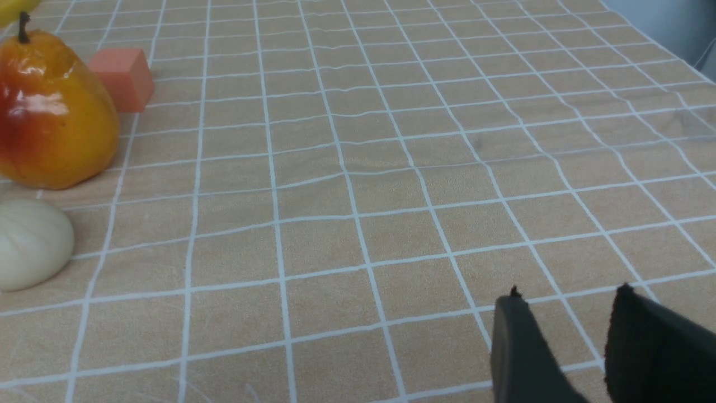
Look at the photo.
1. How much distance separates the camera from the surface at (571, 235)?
around 0.293 meters
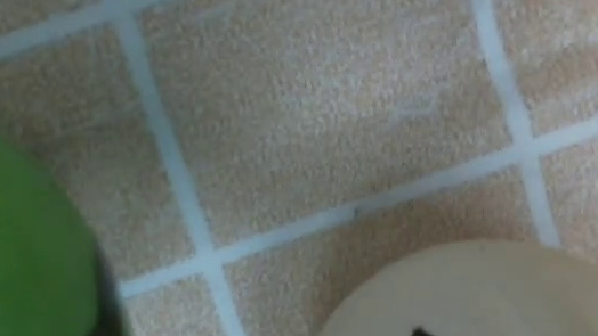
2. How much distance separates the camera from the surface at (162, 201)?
around 0.148 meters
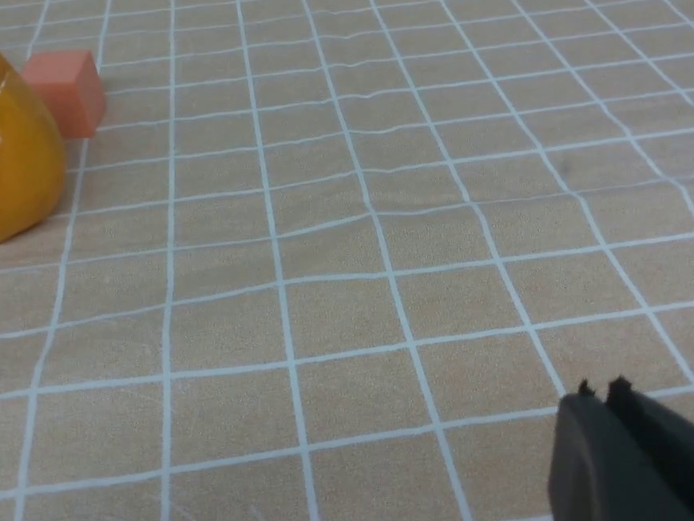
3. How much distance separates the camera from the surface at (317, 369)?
around 0.272 meters
